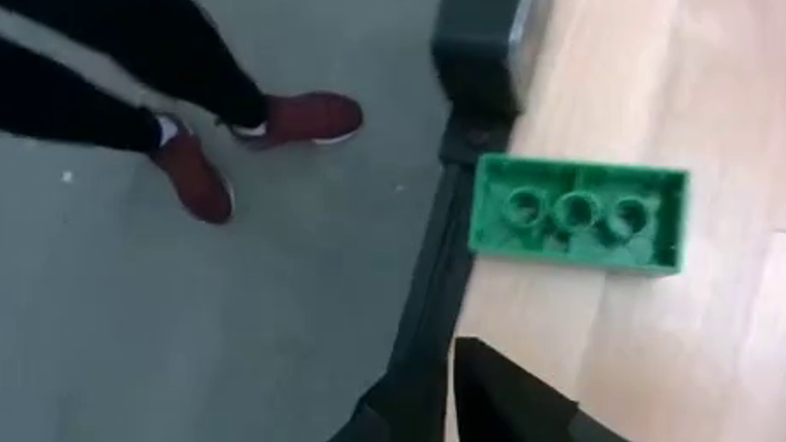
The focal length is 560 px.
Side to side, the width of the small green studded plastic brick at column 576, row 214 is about 3 centimetres.
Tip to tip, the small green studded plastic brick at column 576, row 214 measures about 6 centimetres.
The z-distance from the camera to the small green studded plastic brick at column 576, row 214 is 18 centimetres.
